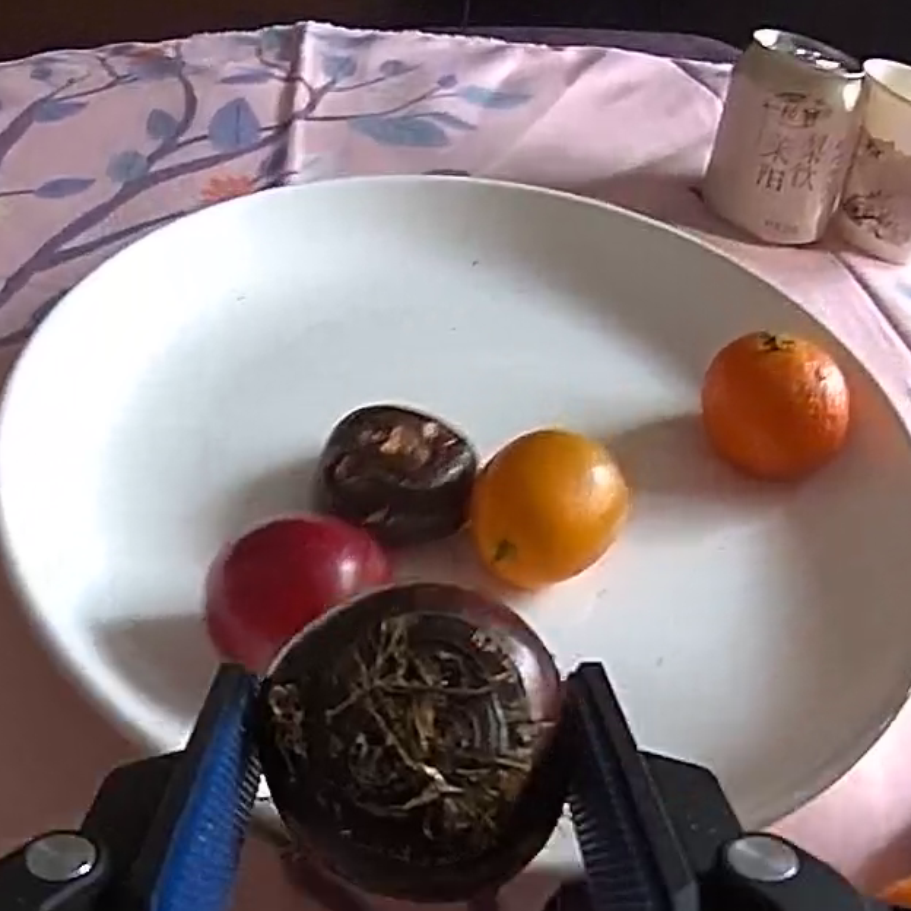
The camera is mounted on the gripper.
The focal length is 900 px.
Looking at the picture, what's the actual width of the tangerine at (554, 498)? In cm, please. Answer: About 4.1 cm, judging by the image.
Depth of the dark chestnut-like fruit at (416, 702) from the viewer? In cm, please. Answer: 10.6 cm from the camera.
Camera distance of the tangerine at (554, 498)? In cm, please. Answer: Roughly 20.5 cm.
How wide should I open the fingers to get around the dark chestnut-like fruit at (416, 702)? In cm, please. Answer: My estimate is 3.7 cm.
